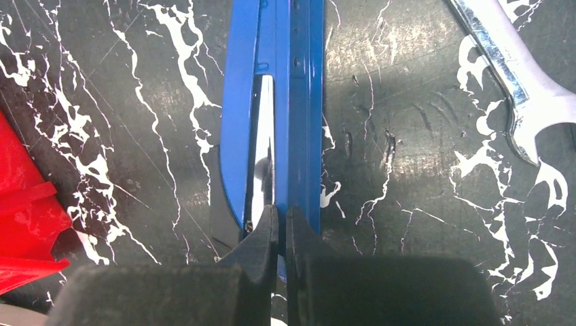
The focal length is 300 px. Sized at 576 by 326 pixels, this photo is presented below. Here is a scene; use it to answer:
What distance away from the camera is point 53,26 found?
18.9cm

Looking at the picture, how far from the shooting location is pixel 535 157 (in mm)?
144

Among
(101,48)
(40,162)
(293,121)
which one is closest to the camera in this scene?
(293,121)

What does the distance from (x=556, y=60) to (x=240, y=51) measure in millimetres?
145

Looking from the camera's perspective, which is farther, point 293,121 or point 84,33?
point 84,33

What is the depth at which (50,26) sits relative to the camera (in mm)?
190

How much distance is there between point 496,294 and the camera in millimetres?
167

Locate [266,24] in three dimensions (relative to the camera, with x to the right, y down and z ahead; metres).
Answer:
(-0.010, -0.063, 0.132)

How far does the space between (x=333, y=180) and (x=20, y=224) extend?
0.686ft

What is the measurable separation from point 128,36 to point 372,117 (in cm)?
15.4

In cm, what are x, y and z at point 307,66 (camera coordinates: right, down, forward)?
(0.9, -4.6, 13.7)

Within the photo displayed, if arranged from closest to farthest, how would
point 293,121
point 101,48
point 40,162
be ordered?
point 293,121, point 101,48, point 40,162

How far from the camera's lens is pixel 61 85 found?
200 millimetres

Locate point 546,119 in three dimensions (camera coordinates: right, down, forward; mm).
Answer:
(123, -22, 139)

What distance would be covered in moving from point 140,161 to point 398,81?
0.170m

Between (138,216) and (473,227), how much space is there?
8.57 inches

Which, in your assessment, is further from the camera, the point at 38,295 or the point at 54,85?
the point at 38,295

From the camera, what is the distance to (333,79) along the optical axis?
0.517 ft

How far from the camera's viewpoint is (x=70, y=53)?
192 millimetres

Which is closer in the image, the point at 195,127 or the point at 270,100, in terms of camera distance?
the point at 270,100

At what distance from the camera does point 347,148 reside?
0.165 meters

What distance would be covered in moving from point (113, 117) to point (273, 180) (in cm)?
12.8

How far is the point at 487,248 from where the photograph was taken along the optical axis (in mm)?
161
